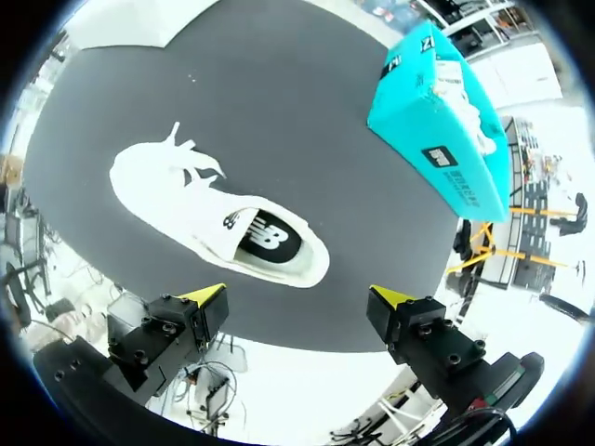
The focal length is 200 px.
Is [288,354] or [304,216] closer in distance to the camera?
[304,216]

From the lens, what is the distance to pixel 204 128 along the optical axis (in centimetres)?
23.2

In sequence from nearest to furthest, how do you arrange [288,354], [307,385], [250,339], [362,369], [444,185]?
[250,339] → [444,185] → [288,354] → [307,385] → [362,369]

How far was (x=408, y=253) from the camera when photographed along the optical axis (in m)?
0.357

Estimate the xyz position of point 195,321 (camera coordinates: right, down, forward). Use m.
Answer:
(-0.047, 0.047, 0.072)

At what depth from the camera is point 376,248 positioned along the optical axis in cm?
32.9

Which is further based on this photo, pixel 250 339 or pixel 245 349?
pixel 245 349

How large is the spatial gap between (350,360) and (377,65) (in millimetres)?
1880

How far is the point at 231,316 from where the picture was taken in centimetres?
26.6

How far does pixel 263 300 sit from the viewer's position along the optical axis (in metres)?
0.278

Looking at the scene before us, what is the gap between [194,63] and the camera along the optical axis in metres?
0.211

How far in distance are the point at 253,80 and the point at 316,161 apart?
0.165 metres

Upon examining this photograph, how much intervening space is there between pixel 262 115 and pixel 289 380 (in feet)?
5.610

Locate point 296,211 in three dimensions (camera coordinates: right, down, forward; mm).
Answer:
(-3, -10, 280)

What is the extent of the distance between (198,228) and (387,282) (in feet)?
1.132

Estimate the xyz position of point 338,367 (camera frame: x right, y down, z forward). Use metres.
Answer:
(0.349, 1.269, 1.299)

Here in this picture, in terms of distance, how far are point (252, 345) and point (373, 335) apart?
1.018m

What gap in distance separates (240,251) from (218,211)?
0.071 metres

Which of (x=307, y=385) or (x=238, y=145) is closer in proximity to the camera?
(x=238, y=145)

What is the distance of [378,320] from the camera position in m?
0.090

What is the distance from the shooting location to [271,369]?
112.3 cm

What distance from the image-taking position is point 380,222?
0.327 m

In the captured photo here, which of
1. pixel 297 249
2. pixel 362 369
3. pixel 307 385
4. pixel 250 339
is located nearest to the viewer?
pixel 297 249
